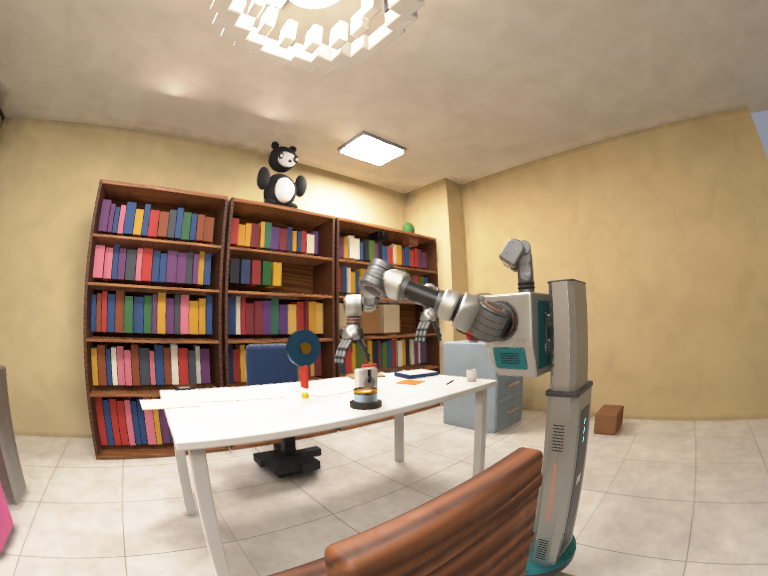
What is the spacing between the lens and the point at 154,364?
243.1 cm

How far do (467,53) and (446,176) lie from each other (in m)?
2.469

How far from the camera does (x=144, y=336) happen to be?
2619 mm

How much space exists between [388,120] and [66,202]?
3.446 m

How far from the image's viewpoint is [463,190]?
192.01 inches

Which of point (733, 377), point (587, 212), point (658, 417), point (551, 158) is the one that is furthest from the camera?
point (551, 158)

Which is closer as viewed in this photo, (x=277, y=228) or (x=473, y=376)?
(x=473, y=376)

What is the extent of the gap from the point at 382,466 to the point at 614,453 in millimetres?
1958

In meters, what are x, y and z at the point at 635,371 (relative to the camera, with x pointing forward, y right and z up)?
(2.893, 2.704, -0.898)

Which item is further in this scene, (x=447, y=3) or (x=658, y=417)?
(x=658, y=417)

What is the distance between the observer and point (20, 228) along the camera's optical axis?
6.243 ft

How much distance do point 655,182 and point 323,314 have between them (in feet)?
13.118

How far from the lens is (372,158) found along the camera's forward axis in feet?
12.939

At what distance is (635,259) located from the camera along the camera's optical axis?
2.978m

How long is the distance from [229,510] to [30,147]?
3899mm

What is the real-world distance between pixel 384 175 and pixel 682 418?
4.800m

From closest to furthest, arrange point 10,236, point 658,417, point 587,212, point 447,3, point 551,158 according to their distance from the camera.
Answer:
point 447,3, point 10,236, point 658,417, point 587,212, point 551,158

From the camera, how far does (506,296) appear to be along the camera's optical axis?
1048 mm

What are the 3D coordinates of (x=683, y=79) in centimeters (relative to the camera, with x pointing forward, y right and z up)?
(182.7, 274.7, 191.3)

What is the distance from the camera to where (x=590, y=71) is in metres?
2.137

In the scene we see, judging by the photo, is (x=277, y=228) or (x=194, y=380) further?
(x=277, y=228)

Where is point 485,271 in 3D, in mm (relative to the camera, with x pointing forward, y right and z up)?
(4536, 1394, 227)

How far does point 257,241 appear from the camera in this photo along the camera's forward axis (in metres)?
3.192
